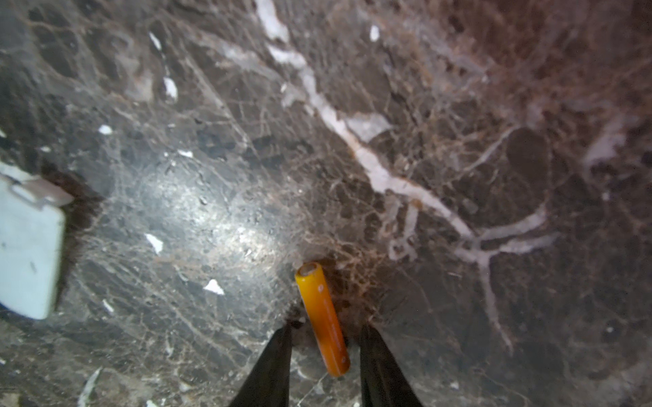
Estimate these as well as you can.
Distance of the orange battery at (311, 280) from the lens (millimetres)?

around 81 mm

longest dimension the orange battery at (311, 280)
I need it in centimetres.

around 4.4 cm

